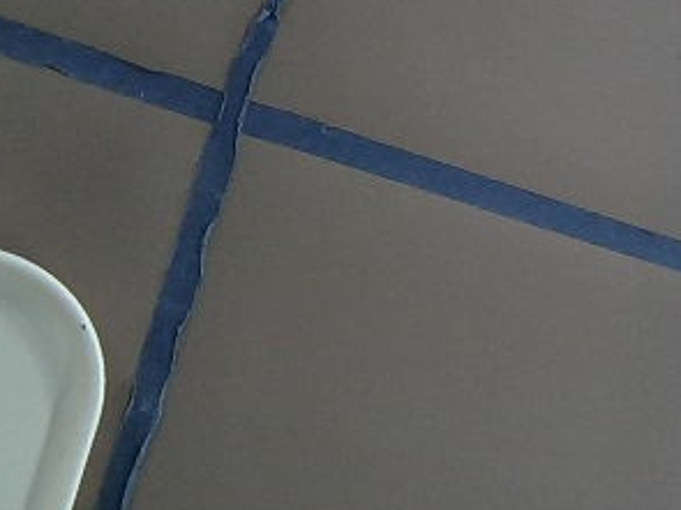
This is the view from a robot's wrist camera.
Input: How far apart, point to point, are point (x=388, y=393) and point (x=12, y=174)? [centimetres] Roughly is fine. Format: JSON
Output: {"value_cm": 12}
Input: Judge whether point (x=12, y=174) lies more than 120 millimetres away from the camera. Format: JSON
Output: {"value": true}
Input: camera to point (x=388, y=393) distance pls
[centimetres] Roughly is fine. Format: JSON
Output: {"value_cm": 31}
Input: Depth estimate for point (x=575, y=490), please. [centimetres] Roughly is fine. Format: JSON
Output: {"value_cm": 32}
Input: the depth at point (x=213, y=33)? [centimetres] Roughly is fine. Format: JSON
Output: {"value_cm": 31}
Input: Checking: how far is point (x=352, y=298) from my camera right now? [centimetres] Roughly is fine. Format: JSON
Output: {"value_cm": 31}
